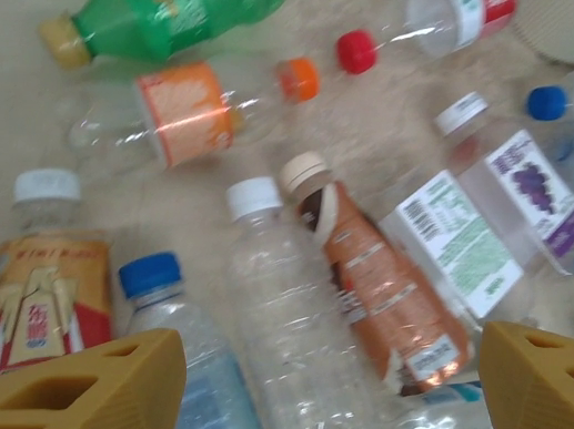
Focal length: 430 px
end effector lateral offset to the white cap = 4.2 cm to the left.
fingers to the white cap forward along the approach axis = 15.8 cm.
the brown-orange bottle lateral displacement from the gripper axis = 3.1 cm to the right.
